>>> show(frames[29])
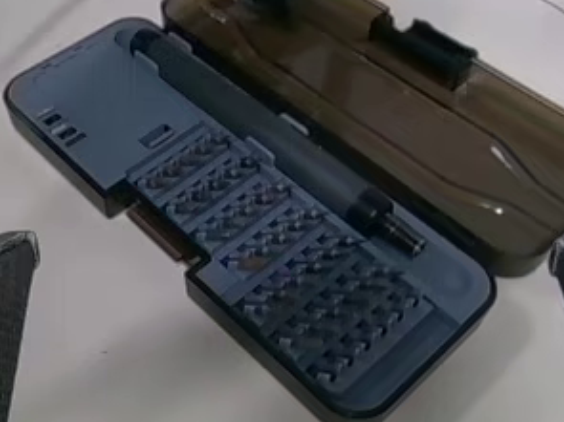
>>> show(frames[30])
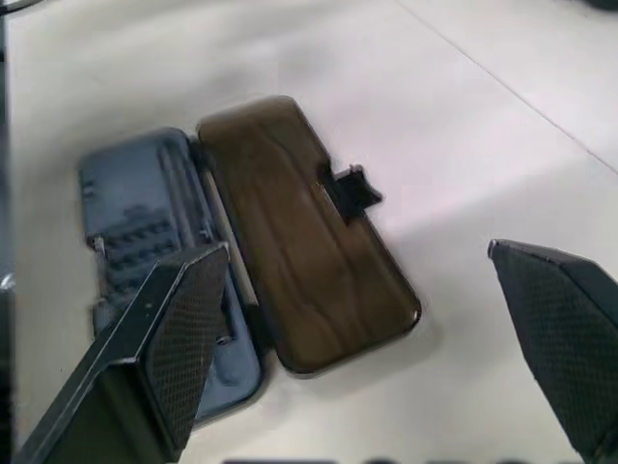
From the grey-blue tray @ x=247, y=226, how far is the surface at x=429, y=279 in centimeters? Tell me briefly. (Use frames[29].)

Roughly 6.4 cm in a straight line.

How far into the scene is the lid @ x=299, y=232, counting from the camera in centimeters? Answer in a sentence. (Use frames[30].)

The depth is 23.4 cm.

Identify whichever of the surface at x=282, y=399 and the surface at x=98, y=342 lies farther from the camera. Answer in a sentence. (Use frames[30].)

That's the surface at x=282, y=399.

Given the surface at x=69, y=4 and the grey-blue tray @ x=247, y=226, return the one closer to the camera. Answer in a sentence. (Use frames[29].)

The grey-blue tray @ x=247, y=226 sits closer.

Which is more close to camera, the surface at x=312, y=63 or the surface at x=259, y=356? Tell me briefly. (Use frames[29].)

Looks like the surface at x=259, y=356.

